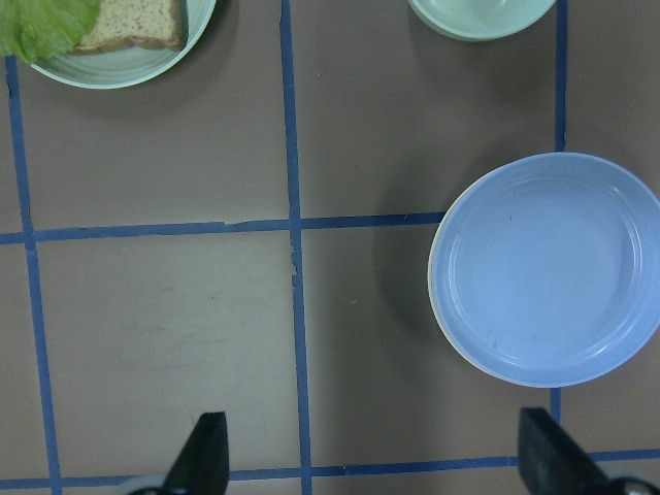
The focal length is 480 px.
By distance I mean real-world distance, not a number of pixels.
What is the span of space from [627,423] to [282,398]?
33.8cm

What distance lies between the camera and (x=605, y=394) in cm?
46.1

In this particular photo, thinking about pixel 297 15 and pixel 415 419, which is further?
pixel 415 419

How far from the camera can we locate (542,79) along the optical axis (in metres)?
0.428

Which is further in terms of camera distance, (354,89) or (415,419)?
(415,419)

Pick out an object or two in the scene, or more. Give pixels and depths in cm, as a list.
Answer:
- blue plate [541, 268]: 43.9 cm

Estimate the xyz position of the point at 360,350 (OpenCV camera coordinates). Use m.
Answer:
(0.025, 0.098, 0.453)

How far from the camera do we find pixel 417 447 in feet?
1.520

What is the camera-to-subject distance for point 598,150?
0.436m

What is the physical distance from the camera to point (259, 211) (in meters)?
0.438

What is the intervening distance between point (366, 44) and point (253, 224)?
190 millimetres

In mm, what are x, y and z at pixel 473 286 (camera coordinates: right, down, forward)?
(128, 36, 438)

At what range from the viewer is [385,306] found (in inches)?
17.69

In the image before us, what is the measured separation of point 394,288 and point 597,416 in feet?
0.778

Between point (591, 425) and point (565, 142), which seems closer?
point (565, 142)

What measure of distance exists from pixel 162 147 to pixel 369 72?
0.651 ft

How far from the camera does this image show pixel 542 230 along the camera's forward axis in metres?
0.434

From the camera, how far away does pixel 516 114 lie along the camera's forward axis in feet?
1.416
